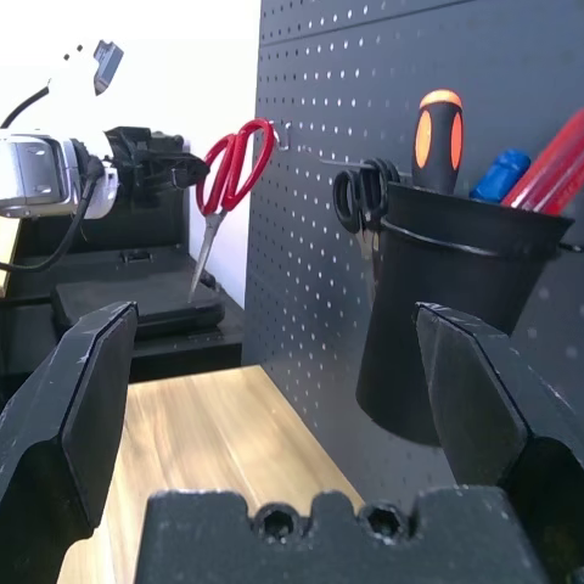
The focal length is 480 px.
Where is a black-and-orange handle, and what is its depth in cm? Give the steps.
Pixel: (437, 151)
Endpoints: (415, 137), (462, 144)
Apparent size = √((462 - 415)² + (144 - 137)²) = 48 px
Real size ≈ 2.4 cm
Depth = focal length × real size / apparent size = 480 × 2.4 / 48 = 24.0 cm
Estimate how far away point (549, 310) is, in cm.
27.0
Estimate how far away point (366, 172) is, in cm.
36.3
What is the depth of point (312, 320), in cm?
53.1
